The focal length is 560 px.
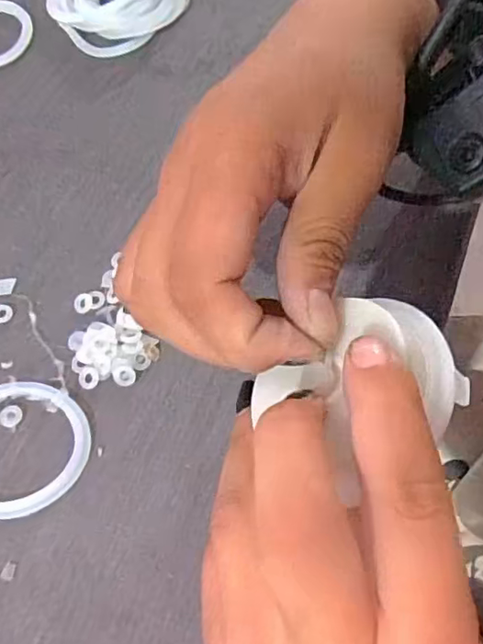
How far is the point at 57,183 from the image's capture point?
0.945 ft

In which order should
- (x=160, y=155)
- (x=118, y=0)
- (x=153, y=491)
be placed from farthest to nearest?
(x=118, y=0), (x=160, y=155), (x=153, y=491)

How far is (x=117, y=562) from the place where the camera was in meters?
0.20

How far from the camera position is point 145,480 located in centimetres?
21.9

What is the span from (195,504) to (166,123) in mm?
197

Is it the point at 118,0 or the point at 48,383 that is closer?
the point at 48,383

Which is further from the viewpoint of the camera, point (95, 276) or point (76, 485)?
point (95, 276)

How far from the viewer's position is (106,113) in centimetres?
31.0

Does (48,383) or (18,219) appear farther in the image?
(18,219)

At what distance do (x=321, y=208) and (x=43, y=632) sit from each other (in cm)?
17.3

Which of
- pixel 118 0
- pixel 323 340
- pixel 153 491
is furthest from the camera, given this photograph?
pixel 118 0

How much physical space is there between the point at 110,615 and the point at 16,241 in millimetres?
172

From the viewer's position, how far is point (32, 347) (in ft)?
0.80

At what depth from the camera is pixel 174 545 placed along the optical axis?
0.677ft

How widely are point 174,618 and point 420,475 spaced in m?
0.12

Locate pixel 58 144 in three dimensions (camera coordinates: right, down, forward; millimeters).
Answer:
(-95, -92, 302)

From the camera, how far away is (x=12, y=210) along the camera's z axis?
0.28 m

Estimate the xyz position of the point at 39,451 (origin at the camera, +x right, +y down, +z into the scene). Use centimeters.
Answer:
(-8.1, 5.2, 22.4)

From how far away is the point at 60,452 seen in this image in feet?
0.73

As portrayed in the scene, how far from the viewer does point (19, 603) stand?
0.654 feet

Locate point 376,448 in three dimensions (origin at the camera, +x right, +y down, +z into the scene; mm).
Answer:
(29, 27, 119)

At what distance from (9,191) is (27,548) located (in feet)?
0.57

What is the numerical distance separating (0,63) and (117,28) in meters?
0.07
